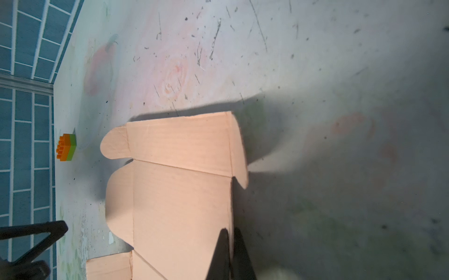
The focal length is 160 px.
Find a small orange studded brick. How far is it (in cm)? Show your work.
Position in the image: (66, 147)
Edges: (62, 161), (70, 133)
Size in the image = sqrt((70 - 62)^2 + (161 - 133)^2) = 29 px
Physical size ≈ 6.9 cm
Depth = focal length * physical size / size in the image = 160 * 6.9 / 29 = 38.1 cm
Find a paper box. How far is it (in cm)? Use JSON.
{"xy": [179, 194], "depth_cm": 13.3}
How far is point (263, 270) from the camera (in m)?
0.097
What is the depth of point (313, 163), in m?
0.082
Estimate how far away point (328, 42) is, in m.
0.079
